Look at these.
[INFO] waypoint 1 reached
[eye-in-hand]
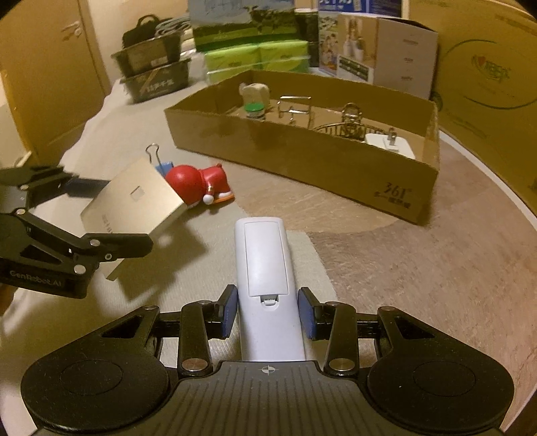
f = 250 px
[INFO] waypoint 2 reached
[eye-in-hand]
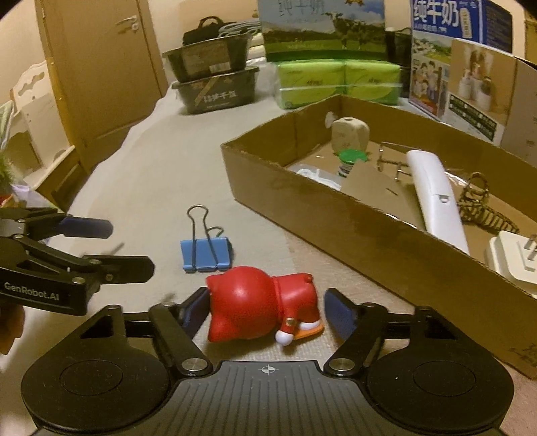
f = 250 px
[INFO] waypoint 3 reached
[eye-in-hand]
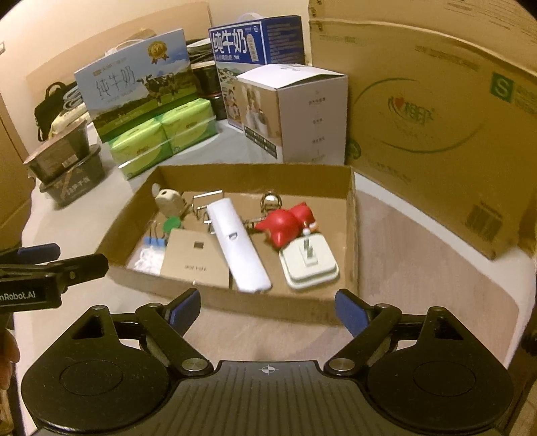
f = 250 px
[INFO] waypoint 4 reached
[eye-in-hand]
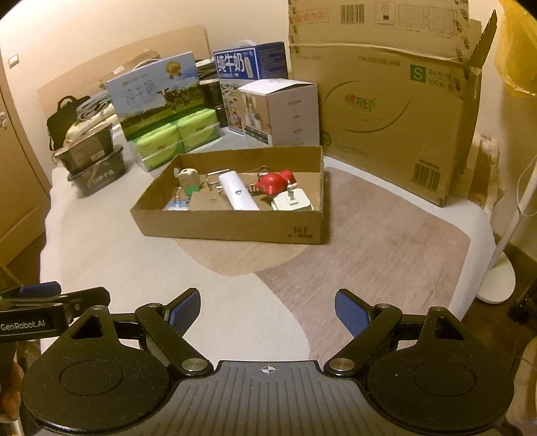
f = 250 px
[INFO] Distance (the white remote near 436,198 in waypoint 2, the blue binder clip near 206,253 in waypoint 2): 0.199 metres
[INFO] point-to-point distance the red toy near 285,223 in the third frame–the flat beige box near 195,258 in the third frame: 0.122 metres
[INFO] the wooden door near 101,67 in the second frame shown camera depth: 1.141 metres
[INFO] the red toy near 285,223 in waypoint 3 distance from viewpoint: 0.301 metres
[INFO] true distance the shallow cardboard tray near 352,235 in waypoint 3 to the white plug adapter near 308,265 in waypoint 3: 0.060 metres
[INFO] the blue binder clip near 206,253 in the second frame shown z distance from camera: 0.195 metres
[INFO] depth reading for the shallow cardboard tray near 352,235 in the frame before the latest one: 0.269 metres
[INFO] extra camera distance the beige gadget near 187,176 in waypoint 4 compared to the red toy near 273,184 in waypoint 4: 0.072 metres
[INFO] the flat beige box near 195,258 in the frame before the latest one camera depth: 0.309 metres
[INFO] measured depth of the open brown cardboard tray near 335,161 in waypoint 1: 0.216 metres
